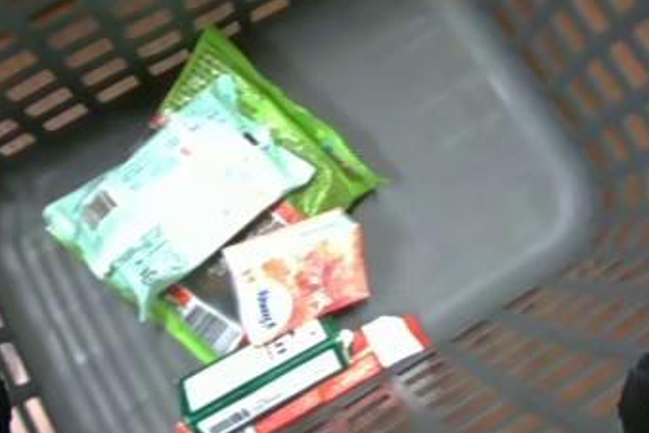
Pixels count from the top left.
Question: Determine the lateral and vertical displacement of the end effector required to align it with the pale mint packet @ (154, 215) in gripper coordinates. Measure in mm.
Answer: Left by 90 mm, then down by 100 mm.

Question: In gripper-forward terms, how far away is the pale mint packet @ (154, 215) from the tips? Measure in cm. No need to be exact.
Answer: 22 cm.

